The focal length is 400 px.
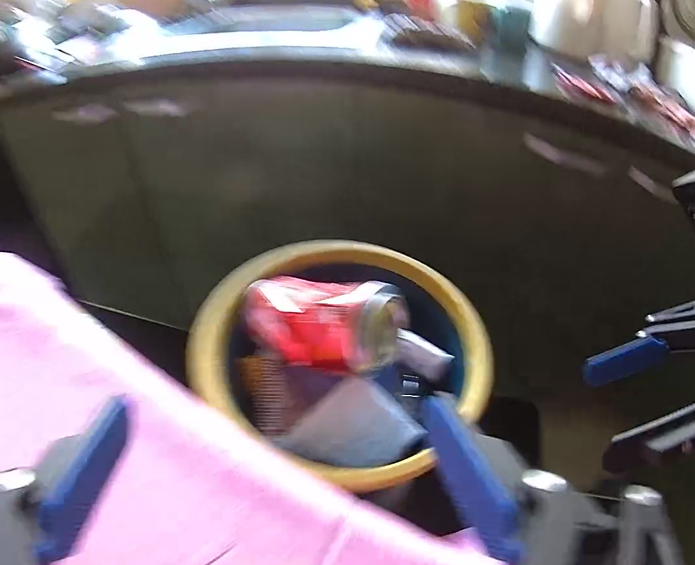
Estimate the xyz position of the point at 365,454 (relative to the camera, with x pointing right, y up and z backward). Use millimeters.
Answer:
(18, -137, -300)

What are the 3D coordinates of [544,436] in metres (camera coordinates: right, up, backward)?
(0.536, -0.390, -0.903)

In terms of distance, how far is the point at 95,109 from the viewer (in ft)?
1.794

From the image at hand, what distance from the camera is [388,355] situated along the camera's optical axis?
26.7 cm

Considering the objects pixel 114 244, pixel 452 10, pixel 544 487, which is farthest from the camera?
pixel 114 244

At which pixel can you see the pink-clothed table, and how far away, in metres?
(23, 387), 0.195 metres

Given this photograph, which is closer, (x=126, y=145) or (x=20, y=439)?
(x=20, y=439)

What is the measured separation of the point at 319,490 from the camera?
18.3 cm

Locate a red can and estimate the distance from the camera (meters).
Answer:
[314, 329], 0.261 meters

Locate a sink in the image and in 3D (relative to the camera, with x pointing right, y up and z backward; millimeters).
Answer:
[282,22], at (-122, 591, -755)

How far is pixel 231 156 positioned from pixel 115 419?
57.1 cm

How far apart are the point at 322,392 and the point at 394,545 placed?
0.494 ft

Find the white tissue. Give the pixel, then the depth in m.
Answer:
[350, 426], 0.292 m

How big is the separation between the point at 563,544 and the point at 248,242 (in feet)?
2.328

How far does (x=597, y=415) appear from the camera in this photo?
3.072ft

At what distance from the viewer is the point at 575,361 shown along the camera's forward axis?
770 mm

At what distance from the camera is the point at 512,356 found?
0.797m

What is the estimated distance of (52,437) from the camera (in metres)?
0.177

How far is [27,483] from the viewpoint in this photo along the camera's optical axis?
5.2 cm

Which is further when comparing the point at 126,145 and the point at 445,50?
the point at 126,145

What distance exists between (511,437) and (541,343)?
0.937ft
